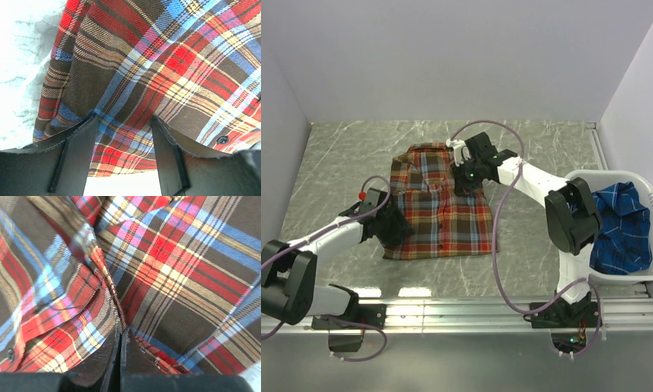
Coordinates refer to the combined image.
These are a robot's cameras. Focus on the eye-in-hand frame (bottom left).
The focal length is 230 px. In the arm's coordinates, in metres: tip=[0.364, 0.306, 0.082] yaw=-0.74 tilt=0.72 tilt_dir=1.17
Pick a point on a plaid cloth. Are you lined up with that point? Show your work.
Plaid cloth: pixel (200, 255)
Where the gripper would land, going straight down: (140, 316)
Gap right in the image ≈ 0.047 m
Gap up in the image ≈ 0.051 m
Image right, in the arm's axes = (cos(yaw), sin(yaw)) = (cos(-0.74), sin(-0.74)) = (0.738, -0.674)
Image up, in the arm's axes = (-sin(yaw), cos(yaw)) = (0.674, 0.738)
Move = gap right * image right + gap up * image up = 0.047 * (0.738, -0.674) + 0.051 * (0.674, 0.738) = (0.069, 0.006) m
Target = tip + move = (0.364, 0.306) + (0.069, 0.006) = (0.433, 0.312) m
Distance to move = sqrt(0.069^2 + 0.006^2) = 0.069 m
Lined up (within 0.02 m)? 0.069 >= 0.02, so no
